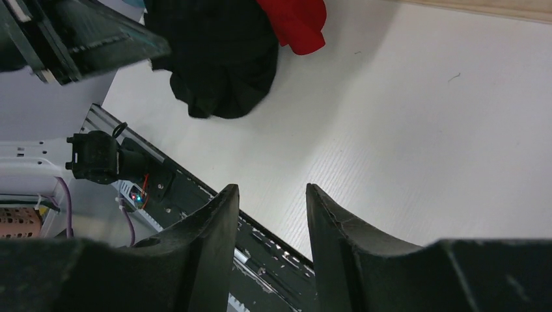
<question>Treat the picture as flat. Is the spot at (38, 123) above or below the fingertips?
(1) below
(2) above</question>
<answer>(2)</answer>
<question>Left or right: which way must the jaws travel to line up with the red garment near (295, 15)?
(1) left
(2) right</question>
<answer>(2)</answer>
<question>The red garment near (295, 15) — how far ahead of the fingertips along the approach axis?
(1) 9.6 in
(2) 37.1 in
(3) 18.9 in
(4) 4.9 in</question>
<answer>(1)</answer>
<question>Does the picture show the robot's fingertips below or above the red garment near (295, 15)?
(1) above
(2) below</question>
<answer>(2)</answer>
